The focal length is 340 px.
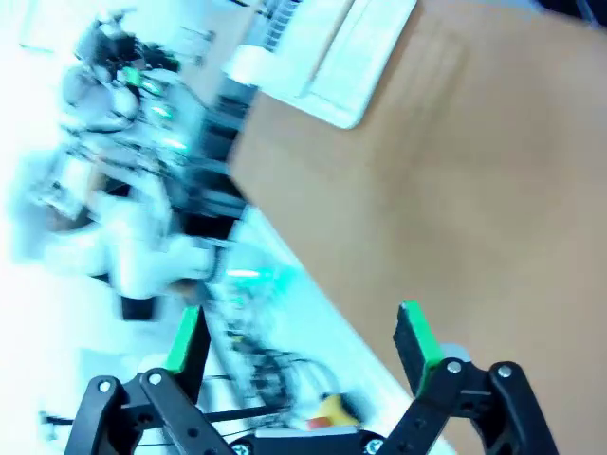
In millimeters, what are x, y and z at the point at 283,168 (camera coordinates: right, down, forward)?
(-49, -154, 795)

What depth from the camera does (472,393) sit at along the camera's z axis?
3.57 inches

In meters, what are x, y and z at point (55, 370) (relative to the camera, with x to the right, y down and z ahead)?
(-1.966, 1.079, 2.048)

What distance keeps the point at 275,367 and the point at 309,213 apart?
17.01 inches

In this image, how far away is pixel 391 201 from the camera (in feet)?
1.76

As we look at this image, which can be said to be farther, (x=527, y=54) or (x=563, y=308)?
(x=527, y=54)

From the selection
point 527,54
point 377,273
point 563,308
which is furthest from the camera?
point 377,273

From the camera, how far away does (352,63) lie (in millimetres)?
644

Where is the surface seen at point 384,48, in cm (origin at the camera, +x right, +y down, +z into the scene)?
(15.0, -34.5, 56.5)

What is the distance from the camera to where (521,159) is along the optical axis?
0.37m

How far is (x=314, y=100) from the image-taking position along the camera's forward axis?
28.76 inches

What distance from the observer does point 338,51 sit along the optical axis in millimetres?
689

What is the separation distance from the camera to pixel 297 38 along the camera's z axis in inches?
32.80

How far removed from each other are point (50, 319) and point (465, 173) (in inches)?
121.75

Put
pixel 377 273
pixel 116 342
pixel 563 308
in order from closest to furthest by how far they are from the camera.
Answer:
pixel 563 308 < pixel 377 273 < pixel 116 342

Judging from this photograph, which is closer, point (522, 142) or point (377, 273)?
point (522, 142)

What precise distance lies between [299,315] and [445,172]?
0.51m

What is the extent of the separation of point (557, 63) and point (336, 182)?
440mm

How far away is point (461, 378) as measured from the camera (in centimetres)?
9.5

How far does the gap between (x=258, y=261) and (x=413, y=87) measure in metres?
0.64

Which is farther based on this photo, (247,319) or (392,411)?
(247,319)

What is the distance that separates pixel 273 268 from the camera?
0.94m

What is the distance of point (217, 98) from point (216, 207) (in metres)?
0.73
